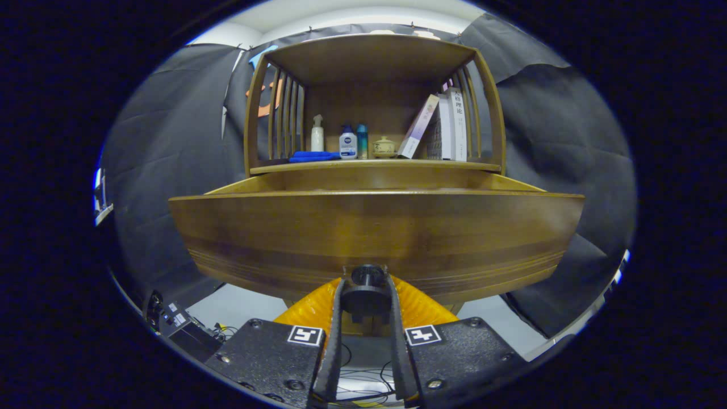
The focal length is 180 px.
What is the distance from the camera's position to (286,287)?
0.17 metres

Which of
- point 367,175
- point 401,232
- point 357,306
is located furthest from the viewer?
point 367,175

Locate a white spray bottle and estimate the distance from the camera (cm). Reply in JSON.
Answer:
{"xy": [317, 134], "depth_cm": 57.8}

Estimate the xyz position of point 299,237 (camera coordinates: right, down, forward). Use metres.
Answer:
(-0.057, 0.029, 0.143)

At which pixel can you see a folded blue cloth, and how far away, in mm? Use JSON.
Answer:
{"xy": [312, 155], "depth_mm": 514}

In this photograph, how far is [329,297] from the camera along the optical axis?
108 mm

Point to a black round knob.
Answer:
(366, 289)

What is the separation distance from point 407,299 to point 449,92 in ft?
1.78

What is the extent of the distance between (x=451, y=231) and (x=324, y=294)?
0.11 m

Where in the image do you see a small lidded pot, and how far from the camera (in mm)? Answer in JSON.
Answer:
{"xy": [384, 147], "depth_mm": 563}

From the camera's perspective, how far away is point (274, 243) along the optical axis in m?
0.15

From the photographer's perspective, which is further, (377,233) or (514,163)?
(514,163)

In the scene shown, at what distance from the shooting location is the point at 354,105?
56.8cm

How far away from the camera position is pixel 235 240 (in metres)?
0.15

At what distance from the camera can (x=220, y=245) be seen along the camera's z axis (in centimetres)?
15.3

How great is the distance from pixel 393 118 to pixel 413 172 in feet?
1.18

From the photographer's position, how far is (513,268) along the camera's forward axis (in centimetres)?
15.6

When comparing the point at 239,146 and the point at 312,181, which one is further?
the point at 239,146

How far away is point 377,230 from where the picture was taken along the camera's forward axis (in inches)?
5.42

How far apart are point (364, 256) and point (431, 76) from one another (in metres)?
0.71

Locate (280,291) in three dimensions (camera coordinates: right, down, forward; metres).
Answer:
(-0.102, 0.112, 0.171)
